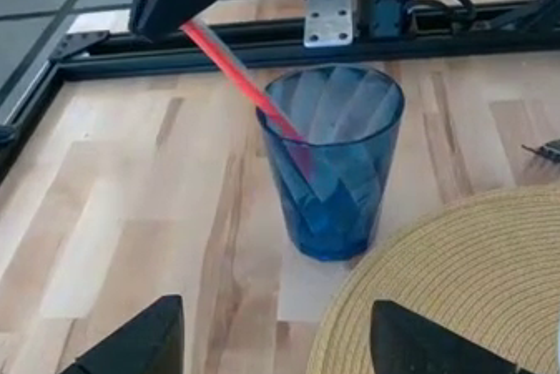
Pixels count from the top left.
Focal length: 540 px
Input: For pointing straight at the red straw seen at <195, 32>, is the needed shift up or down in the camera frame?
Output: up
Input: Please tell me the depth of the red straw seen at <195, 32> as seen from the camera. Measure in centimeters. Leave out the unit.
Output: 28.4
Input: How should I move, left or right, to get my gripper in line with the red straw seen at <195, 32>?
Output: left
